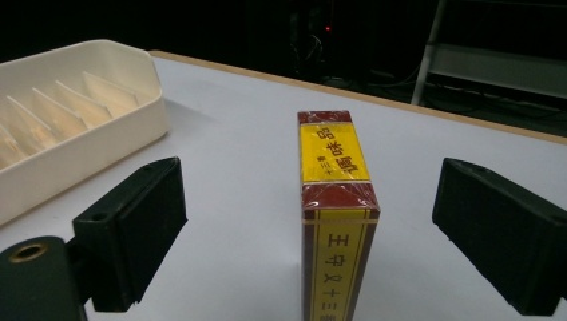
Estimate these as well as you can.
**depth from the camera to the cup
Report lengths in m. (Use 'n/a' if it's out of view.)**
n/a

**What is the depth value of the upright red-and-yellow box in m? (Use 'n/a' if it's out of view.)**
Roughly 0.089 m.

